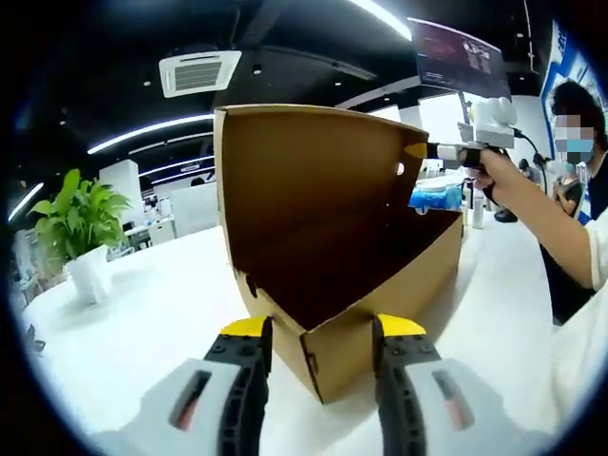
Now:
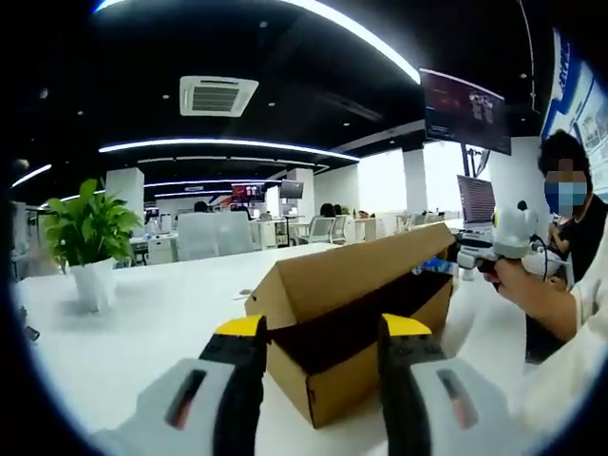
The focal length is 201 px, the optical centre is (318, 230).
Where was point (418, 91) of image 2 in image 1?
[410, 48]
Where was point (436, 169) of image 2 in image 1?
[434, 121]
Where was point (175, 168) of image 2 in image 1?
[168, 152]
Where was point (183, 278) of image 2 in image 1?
[180, 253]
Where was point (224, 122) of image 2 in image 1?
[210, 97]
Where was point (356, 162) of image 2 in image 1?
hidden
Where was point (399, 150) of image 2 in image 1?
[395, 107]
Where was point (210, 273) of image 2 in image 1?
[207, 243]
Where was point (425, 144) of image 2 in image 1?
[421, 101]
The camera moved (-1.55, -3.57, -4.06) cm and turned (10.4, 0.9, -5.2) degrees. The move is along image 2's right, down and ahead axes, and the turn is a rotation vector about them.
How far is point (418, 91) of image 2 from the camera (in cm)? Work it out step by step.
Same point in image 1: (410, 48)
Lens distortion: too large to triangulate
Depth ≈ 244.9 cm
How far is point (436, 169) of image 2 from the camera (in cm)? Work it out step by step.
Same point in image 1: (434, 121)
Lens distortion: too large to triangulate
Depth ≈ 406.9 cm
